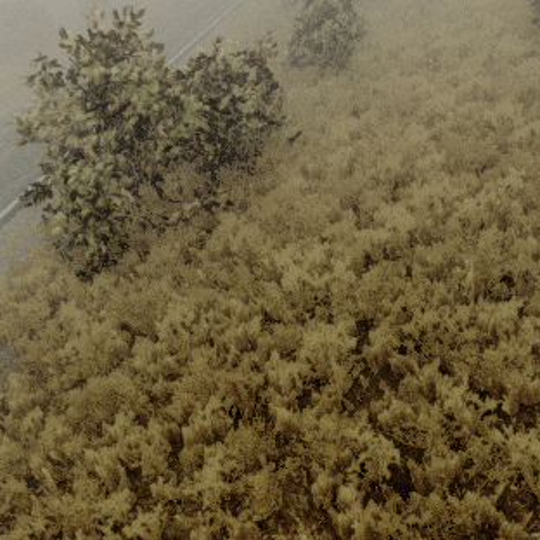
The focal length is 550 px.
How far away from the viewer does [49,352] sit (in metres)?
7.15

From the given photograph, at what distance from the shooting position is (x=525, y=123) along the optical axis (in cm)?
967

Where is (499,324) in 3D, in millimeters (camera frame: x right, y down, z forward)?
(2316, 589, 6105)

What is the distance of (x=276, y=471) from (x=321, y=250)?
321 centimetres

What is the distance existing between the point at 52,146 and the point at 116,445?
185 inches

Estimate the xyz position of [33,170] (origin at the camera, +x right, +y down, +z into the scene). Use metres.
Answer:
(-6.37, -2.65, 14.27)

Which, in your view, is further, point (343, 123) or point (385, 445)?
point (343, 123)

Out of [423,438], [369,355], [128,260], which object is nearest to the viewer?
[423,438]

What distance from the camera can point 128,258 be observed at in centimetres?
908

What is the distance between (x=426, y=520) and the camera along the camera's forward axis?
4.35 metres

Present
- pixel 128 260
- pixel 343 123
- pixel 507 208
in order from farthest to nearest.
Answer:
pixel 343 123, pixel 128 260, pixel 507 208

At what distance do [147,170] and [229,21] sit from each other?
19462 millimetres

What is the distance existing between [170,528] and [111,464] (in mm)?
913

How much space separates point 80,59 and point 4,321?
401cm

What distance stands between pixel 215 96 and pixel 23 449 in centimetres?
688

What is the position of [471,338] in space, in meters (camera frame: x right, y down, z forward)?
(1.91, 0.69, 5.69)

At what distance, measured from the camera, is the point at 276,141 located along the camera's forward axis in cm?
1110

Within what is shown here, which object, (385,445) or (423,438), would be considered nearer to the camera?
(385,445)

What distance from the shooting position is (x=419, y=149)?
962 centimetres

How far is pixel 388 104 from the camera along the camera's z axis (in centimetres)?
1163

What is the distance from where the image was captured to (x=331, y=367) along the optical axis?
235 inches

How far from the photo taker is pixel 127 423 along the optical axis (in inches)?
230
